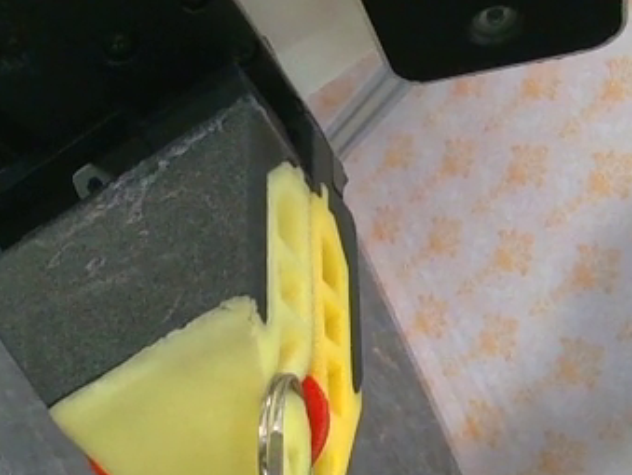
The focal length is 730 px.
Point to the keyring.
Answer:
(286, 457)

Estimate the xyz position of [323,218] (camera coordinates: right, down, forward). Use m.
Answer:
(0.001, -0.003, 0.138)

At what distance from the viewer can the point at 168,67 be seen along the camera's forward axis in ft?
0.42

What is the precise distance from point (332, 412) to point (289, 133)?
54 mm

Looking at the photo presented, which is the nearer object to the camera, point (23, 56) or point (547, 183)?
point (23, 56)

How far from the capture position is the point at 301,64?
160mm

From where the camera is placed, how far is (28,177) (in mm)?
135

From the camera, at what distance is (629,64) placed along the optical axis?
0.76 m

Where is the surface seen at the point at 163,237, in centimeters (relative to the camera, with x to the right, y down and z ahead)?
(-2.3, 0.0, 10.9)

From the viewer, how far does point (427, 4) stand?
0.431ft

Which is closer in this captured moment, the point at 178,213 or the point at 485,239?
the point at 178,213

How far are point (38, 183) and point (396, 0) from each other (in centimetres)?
7.2

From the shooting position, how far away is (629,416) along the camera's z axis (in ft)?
2.23

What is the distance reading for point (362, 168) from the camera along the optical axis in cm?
99.8

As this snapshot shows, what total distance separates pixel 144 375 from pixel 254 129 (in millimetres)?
42

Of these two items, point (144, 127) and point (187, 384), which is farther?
point (144, 127)

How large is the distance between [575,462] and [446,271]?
0.26m

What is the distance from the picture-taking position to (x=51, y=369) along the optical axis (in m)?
0.11
